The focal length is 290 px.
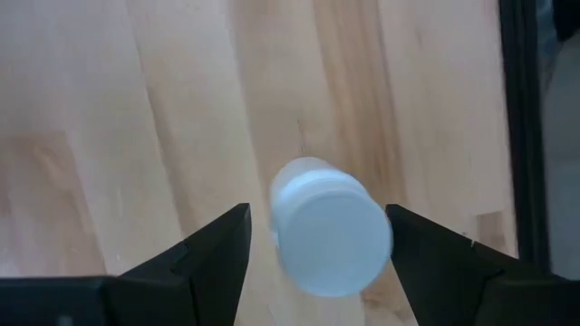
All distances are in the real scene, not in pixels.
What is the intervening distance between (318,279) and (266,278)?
3.32 inches

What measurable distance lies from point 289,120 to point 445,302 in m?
0.112

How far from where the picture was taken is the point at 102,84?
14.6 cm

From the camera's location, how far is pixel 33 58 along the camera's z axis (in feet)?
0.465

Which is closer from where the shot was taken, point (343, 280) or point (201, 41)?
point (343, 280)

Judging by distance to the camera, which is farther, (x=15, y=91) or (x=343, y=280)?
(x=15, y=91)

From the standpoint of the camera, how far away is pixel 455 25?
161 millimetres

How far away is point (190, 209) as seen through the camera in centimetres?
15.9

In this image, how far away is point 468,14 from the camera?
0.161m

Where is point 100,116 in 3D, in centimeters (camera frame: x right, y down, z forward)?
(-9.8, -2.5, 14.8)

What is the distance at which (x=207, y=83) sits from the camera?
15.2 cm

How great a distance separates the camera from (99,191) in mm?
153

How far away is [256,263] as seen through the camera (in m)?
0.167

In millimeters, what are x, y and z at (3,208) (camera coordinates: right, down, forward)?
(-148, 22, 149)

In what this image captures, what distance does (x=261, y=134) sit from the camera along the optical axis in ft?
0.518

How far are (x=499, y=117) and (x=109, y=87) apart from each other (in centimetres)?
21.6

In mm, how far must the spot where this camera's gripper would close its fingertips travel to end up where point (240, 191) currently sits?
64

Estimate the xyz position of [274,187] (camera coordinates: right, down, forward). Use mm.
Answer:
(-10, 12, 158)

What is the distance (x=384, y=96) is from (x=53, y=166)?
179 mm

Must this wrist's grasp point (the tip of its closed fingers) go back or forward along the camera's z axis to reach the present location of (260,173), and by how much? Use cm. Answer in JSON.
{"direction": "forward", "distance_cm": 5.1}

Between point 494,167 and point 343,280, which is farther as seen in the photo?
point 494,167

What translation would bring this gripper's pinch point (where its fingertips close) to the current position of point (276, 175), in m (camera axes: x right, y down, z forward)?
(-0.019, -0.014, 0.052)

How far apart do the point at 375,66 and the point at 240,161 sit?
3.54 inches

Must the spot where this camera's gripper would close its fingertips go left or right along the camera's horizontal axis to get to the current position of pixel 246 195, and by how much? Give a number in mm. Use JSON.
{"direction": "left", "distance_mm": 36}

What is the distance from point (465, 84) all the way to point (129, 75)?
0.182 m
